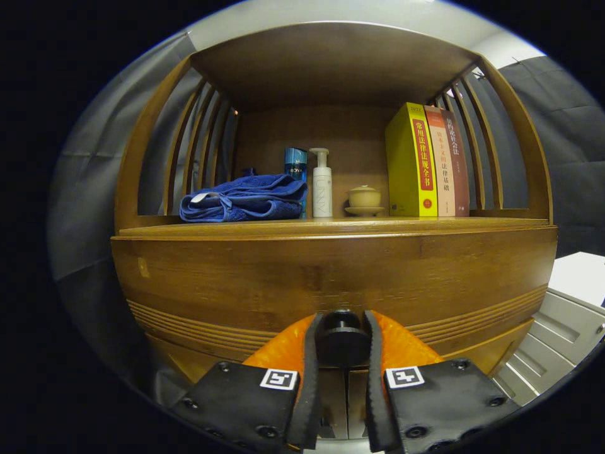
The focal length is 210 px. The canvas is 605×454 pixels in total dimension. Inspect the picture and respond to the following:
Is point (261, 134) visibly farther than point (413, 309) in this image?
Yes

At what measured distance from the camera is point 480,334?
0.399 feet

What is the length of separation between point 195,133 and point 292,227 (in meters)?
0.377

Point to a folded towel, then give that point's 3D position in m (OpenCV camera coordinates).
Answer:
(244, 198), at (-0.076, -0.042, 0.260)

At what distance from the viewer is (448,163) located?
0.317 metres

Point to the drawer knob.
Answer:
[343, 341]

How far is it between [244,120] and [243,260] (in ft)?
2.001

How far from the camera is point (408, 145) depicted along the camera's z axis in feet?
1.170

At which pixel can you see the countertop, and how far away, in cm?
[333,226], 14.0 cm

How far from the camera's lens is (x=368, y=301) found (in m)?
0.136

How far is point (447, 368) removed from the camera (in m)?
0.048

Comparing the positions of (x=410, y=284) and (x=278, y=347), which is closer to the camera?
(x=278, y=347)

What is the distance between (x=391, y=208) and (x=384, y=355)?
17.89 inches

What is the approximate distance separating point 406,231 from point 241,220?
0.687ft

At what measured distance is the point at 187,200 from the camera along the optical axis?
30.3 cm

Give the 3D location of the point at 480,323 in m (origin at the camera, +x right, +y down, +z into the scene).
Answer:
(0.168, 0.110, 0.122)

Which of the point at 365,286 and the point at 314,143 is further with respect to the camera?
the point at 314,143

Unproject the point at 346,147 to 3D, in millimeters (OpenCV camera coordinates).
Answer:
(112, -249, 518)

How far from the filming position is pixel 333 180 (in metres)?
0.523

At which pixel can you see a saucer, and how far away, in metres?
[365, 211], 0.438 metres

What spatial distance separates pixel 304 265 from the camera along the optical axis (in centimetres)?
14.0
